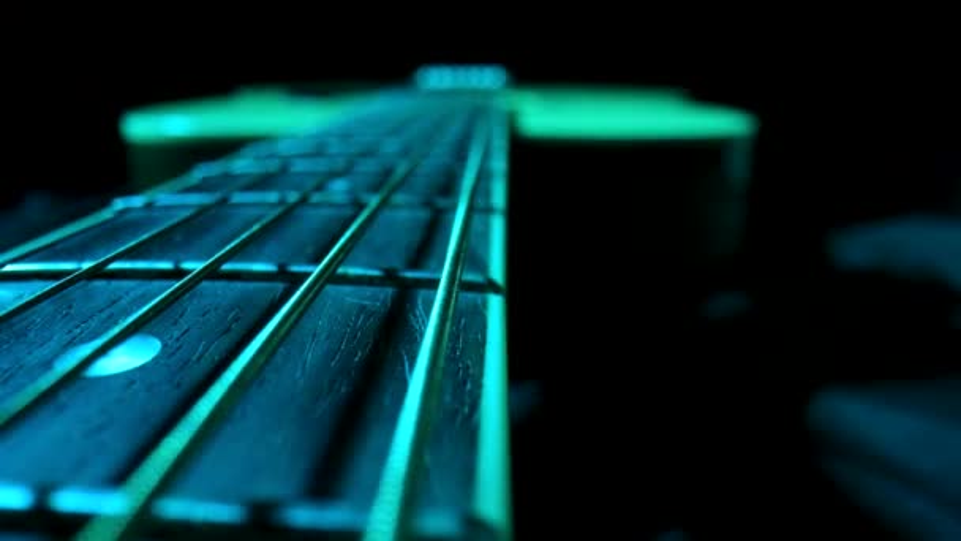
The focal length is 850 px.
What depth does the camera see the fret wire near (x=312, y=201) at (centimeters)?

about 10.7 centimetres

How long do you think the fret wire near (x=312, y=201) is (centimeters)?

about 4.9 centimetres

